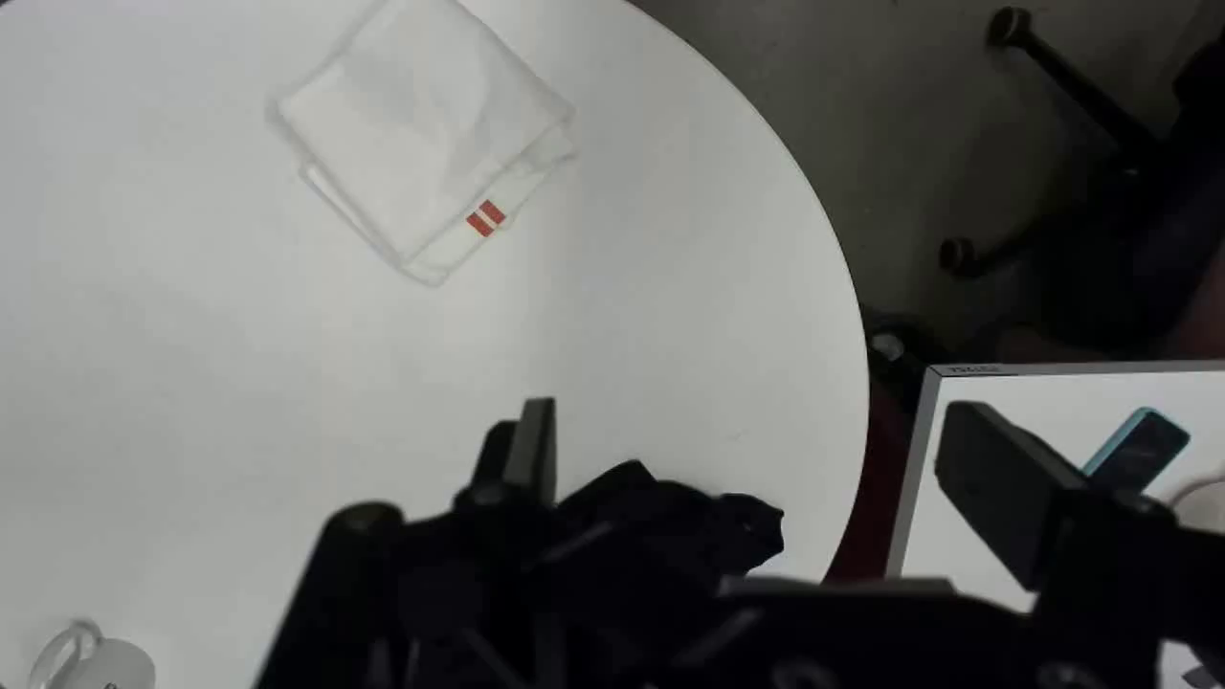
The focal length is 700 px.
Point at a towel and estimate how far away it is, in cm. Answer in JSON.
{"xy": [422, 124], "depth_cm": 53.6}
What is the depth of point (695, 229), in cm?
58.4
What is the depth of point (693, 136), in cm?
55.5
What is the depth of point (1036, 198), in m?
1.444
